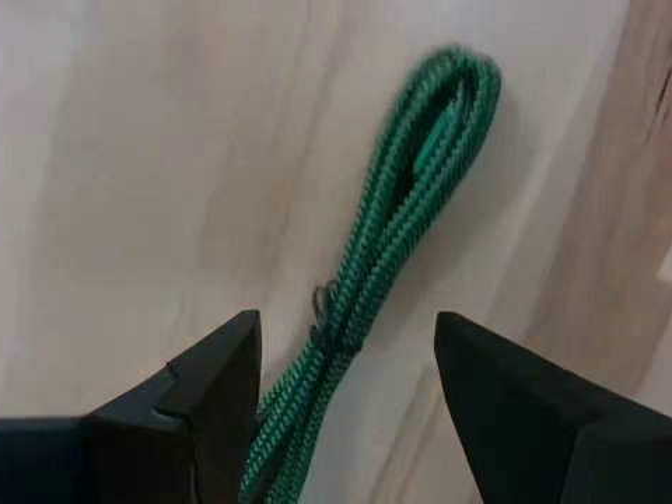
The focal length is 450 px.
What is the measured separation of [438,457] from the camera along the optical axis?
0.15m

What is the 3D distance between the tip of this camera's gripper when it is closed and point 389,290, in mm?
30

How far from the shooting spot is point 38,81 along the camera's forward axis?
0.12 m

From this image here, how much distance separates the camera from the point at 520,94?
126 millimetres

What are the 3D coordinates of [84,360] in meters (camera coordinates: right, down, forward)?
(-0.079, 0.034, 0.139)

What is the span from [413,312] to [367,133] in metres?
0.06

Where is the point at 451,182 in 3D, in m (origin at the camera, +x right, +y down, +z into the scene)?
(0.031, -0.019, 0.124)

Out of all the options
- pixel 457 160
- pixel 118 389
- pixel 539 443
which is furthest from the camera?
pixel 118 389

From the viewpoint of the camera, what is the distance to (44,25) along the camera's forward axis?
0.386 ft

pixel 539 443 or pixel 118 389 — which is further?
pixel 118 389

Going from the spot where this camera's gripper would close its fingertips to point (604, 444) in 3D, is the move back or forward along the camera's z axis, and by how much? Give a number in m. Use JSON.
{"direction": "back", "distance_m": 0.054}

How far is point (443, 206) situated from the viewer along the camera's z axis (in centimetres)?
12.6

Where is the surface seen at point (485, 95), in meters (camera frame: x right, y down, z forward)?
(0.039, -0.041, 0.120)

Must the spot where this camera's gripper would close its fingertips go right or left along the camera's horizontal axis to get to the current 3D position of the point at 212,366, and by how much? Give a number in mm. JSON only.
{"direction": "left", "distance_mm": 27}

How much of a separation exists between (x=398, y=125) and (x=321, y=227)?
0.04 meters

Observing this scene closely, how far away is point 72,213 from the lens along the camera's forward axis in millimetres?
129

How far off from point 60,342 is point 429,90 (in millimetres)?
132

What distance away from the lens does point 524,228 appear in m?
0.13

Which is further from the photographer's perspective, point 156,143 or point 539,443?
point 156,143

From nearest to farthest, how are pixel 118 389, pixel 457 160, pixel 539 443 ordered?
pixel 539 443 < pixel 457 160 < pixel 118 389

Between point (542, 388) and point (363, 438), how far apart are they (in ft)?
0.30

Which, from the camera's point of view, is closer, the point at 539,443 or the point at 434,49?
the point at 539,443

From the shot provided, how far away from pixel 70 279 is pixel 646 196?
17.2cm

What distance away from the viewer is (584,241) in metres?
0.14

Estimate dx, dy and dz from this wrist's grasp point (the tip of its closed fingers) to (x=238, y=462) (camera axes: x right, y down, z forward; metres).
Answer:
(-0.025, 0.021, -0.023)

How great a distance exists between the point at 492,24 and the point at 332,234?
71 millimetres

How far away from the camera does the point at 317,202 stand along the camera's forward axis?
0.429 ft
